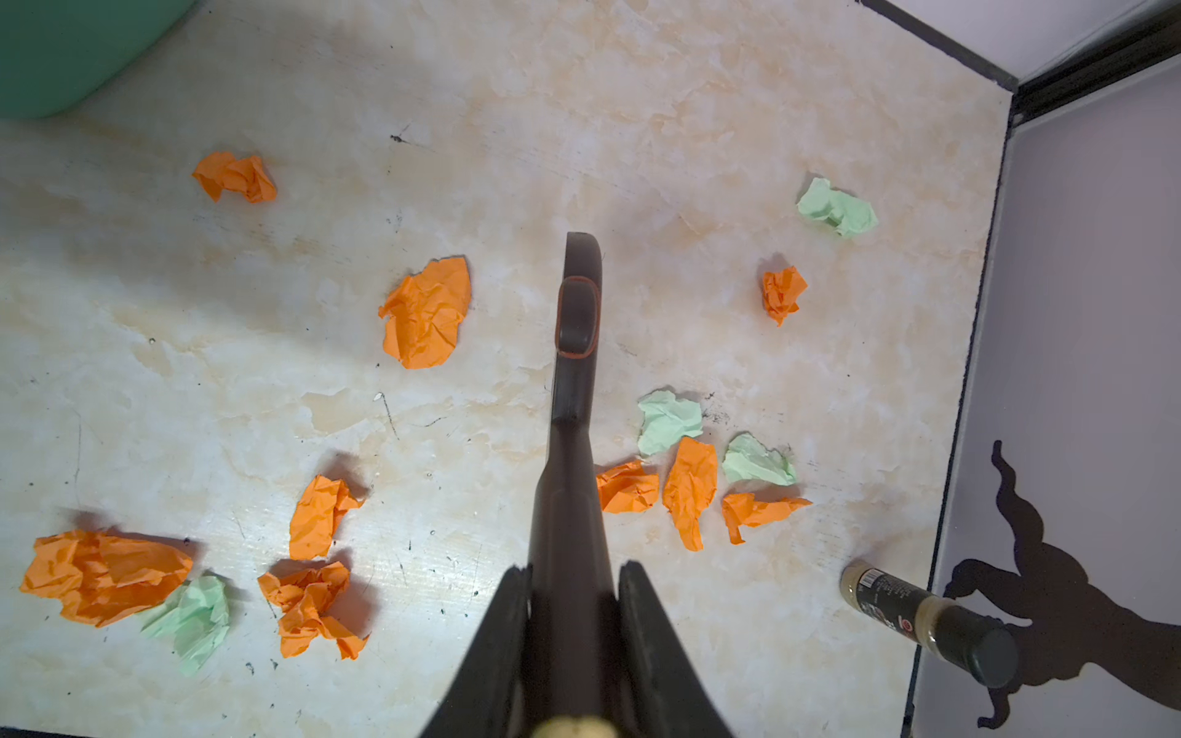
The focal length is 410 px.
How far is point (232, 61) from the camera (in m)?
0.288
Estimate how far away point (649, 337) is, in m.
0.347
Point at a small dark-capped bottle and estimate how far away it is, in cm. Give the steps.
Pixel: (969, 639)
Endpoints: (917, 642), (944, 598)
Apparent size = sqrt((944 - 917)**2 + (642 - 598)**2) = 52 px
True size ~ 3.7 cm
Depth = focal length * true size / apparent size = 410 * 3.7 / 52 = 29.2 cm
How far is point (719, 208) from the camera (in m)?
0.366
